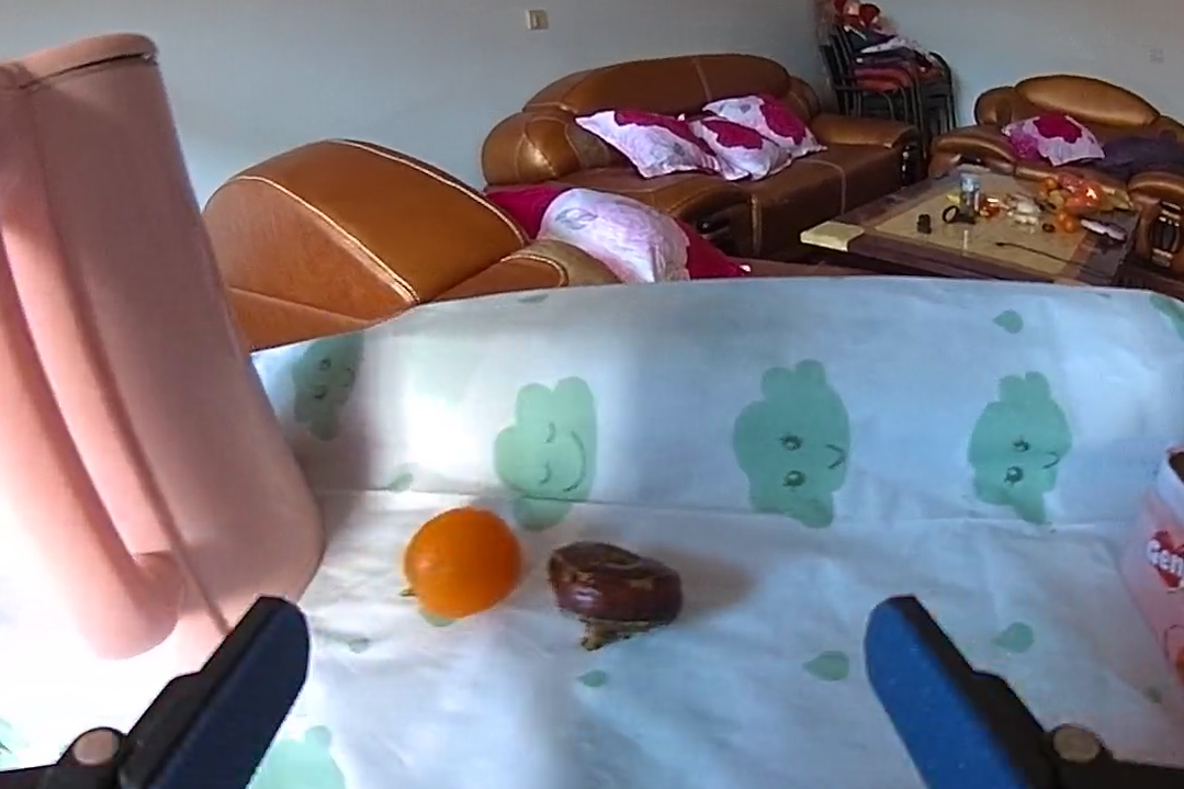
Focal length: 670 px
breadth of the dark brown fruit at column 617, row 582: 4cm
measured distance the dark brown fruit at column 617, row 582 to the loose orange at column 464, row 560: 5cm
the cloud-print cloth at column 715, row 757 vs the loose orange at column 464, row 560 closest: the cloud-print cloth
range to the pink jug at column 78, row 339: 15cm
